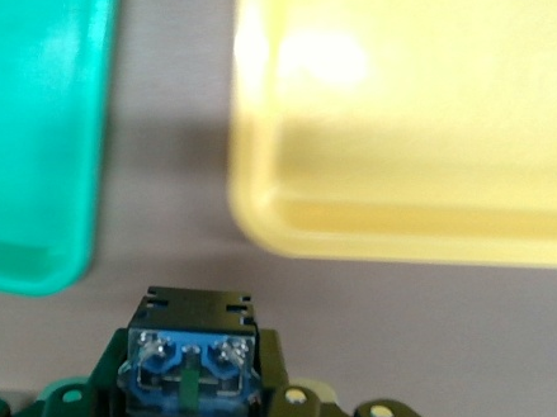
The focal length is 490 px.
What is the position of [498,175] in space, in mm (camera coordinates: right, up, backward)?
(124, 19, -292)

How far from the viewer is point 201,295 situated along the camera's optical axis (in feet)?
0.498

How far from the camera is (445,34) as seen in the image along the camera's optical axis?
0.889 feet

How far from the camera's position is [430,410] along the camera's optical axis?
324mm

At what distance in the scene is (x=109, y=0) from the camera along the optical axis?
24.0cm

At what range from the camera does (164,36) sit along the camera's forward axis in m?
0.259

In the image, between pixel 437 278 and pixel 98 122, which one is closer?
pixel 98 122

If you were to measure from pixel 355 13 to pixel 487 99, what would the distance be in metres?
0.088

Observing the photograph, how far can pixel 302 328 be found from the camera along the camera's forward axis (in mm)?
304

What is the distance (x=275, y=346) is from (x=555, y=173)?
8.79 inches

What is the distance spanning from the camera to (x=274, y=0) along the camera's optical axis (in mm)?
250

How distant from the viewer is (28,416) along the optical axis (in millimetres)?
114

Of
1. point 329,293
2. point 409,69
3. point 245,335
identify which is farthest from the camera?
point 329,293

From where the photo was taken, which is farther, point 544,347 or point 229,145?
point 544,347

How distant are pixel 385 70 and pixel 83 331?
23.4 centimetres

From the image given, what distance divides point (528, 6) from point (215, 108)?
0.178 m

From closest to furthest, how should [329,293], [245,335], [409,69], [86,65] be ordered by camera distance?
[245,335]
[86,65]
[409,69]
[329,293]

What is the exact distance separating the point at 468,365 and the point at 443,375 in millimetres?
17

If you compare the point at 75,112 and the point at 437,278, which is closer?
the point at 75,112

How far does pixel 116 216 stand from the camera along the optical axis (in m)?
0.279

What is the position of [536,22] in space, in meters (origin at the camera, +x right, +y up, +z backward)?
(0.139, 0.102, -0.274)

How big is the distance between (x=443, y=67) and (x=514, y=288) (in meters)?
0.139

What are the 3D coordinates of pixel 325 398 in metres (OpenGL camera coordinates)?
(0.028, -0.116, -0.310)
